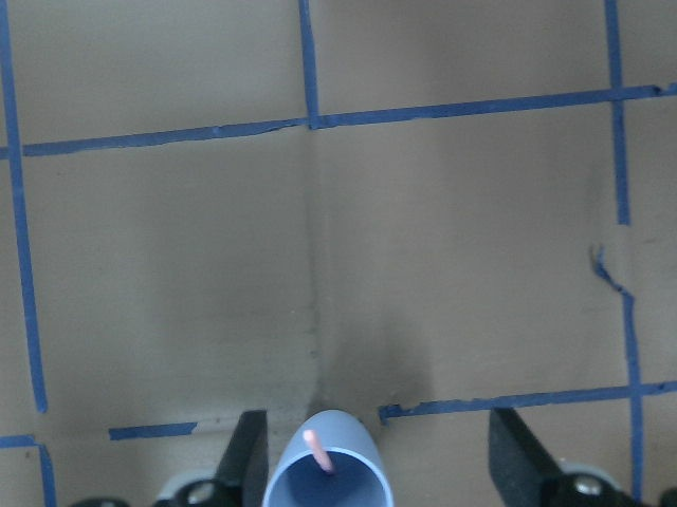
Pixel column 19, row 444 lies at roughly 405 mm from the camera.
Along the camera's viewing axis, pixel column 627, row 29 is 387 mm out.
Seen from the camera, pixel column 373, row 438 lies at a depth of 400 mm.
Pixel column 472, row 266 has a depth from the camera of 394 mm.
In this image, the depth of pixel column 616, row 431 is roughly 396 mm.
